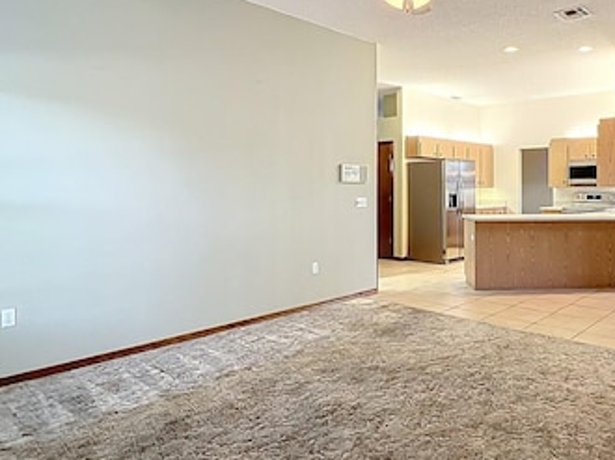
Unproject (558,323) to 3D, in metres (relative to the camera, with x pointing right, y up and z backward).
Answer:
(2.40, -0.89, -4.66)

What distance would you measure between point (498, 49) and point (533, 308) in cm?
315

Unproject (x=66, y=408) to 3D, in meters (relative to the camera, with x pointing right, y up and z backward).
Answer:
(-1.36, -1.03, -3.57)

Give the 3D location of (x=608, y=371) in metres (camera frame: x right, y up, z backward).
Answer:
(2.09, -0.99, -3.34)

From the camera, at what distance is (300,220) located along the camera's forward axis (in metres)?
5.60

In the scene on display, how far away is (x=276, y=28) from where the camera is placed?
17.1ft

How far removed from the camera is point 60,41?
4.06 metres

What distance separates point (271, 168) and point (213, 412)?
262 centimetres

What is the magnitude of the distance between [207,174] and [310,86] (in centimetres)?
153

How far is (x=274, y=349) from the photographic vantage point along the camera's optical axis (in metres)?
4.43

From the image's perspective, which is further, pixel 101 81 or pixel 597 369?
pixel 101 81

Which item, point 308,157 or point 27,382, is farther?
point 308,157

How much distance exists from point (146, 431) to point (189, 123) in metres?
2.54

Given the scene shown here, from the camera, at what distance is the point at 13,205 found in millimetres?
3969

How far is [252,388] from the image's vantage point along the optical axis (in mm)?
3629

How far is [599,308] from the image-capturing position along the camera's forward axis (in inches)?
201

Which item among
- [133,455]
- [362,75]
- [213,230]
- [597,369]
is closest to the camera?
[133,455]

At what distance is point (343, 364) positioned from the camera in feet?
13.0

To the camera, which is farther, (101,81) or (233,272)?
(233,272)

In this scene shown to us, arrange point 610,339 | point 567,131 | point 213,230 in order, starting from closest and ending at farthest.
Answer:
point 610,339 → point 213,230 → point 567,131

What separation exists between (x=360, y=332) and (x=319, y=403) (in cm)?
153

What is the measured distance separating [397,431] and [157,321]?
2.53 meters

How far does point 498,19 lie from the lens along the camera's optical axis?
15.9ft
